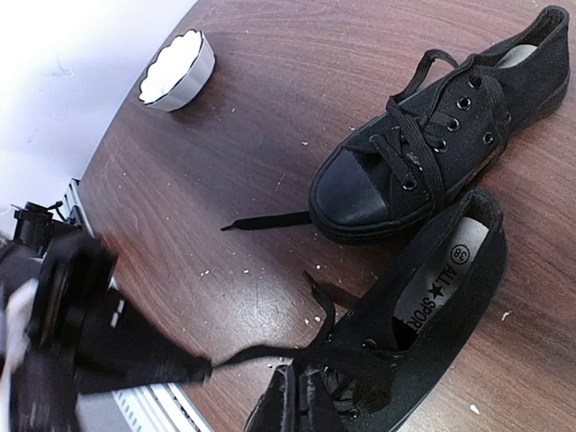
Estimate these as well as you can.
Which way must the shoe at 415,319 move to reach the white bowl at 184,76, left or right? left
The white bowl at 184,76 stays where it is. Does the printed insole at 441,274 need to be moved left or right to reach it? left
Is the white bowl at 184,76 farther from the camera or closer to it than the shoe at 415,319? farther
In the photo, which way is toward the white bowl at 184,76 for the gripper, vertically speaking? up
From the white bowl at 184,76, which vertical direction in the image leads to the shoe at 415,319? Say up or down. down
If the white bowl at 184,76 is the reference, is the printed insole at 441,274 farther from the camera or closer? closer
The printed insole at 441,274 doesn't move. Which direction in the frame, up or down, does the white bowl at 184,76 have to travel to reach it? down
